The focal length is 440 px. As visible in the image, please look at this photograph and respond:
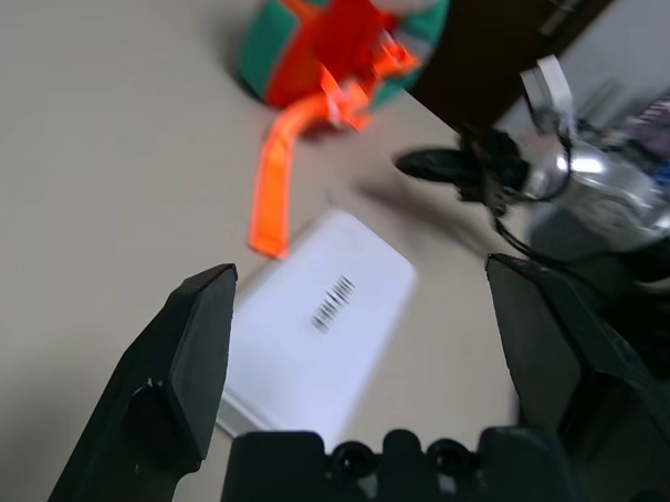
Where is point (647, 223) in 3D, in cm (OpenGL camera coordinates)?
(33.2, 2.9, -46.8)

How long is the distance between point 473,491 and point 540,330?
0.154 feet

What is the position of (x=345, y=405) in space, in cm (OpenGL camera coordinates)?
(0.6, -8.7, -24.5)

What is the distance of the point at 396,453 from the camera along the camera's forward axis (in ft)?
0.203

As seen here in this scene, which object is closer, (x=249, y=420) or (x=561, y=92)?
(x=249, y=420)

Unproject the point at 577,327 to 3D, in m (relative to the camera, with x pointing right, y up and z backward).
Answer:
(0.046, -0.015, -0.084)

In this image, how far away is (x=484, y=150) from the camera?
401 millimetres

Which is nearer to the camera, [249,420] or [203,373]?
[203,373]

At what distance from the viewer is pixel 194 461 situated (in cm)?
8.9

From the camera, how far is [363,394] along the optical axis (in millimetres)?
283

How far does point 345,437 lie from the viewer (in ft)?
0.831

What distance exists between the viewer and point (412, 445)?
63mm

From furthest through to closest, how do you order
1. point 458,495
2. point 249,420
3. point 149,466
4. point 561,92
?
1. point 561,92
2. point 249,420
3. point 149,466
4. point 458,495

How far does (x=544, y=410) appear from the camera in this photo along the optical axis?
0.089 metres

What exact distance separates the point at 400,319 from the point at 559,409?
276 millimetres

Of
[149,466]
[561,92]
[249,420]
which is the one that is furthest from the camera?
[561,92]

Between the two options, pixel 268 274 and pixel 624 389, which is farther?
pixel 268 274

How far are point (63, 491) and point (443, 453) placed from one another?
55 millimetres

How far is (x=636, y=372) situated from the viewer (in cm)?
7.3

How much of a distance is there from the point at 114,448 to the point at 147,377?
13mm

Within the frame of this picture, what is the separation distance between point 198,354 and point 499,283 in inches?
3.05

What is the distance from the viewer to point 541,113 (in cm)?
36.3
